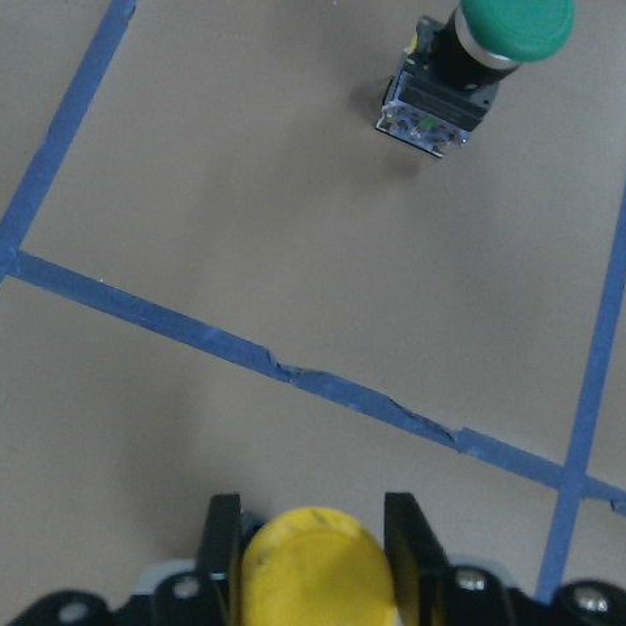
What is the full left/right, up/down, forward/back move of the jaws toward the green button at (522, 31)?
(A) left 66 millimetres, up 142 millimetres, forward 36 millimetres
(B) right 66 millimetres, up 142 millimetres, forward 36 millimetres
(C) right 66 millimetres, down 142 millimetres, forward 36 millimetres
(D) left 66 millimetres, down 142 millimetres, forward 36 millimetres
B
Report fingertip-to-yellow cap at (313, 567) range.
16 millimetres
